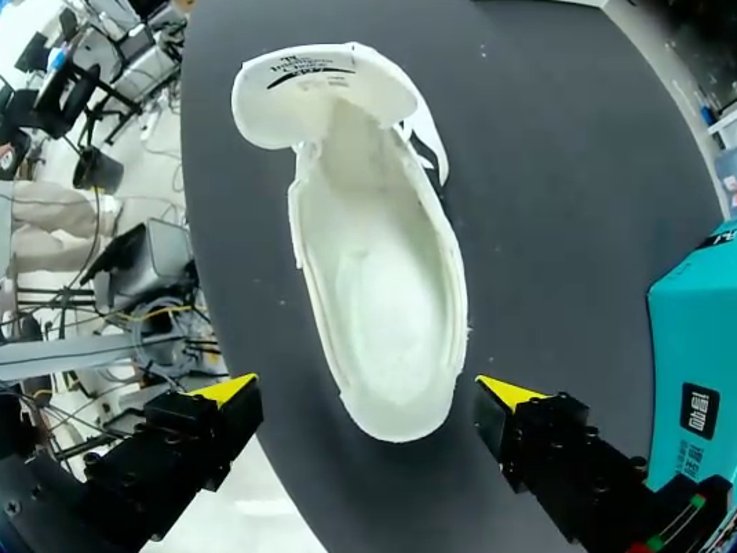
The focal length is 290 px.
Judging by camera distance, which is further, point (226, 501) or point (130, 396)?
point (226, 501)

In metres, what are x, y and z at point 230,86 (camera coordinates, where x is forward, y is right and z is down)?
(0.261, -0.161, -0.223)

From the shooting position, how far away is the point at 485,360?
0.21 metres

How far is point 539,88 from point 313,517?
505 mm

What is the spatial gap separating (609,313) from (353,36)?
1.277 feet

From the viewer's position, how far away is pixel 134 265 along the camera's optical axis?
0.75 metres

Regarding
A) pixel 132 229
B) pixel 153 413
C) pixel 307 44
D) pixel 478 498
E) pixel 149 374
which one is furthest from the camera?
pixel 149 374

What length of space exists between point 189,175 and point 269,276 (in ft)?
0.51

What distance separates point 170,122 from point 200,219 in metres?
1.56

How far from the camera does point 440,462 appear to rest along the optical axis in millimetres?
212

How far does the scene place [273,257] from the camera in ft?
0.78

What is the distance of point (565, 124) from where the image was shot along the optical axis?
0.701 ft

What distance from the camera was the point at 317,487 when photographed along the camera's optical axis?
0.734ft

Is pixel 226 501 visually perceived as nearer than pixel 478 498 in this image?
No

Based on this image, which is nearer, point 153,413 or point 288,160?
point 153,413

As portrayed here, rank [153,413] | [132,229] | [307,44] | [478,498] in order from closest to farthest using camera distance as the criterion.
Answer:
[153,413] < [478,498] < [307,44] < [132,229]

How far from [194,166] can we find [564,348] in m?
0.40

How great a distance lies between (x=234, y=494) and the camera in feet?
3.27

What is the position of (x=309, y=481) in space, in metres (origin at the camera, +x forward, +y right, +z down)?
(0.225, -0.057, 0.196)

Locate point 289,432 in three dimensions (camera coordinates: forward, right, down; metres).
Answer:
(0.229, -0.071, 0.140)

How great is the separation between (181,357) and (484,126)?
43.87 inches

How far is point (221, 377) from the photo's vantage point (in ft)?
2.94

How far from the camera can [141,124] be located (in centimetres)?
119.9
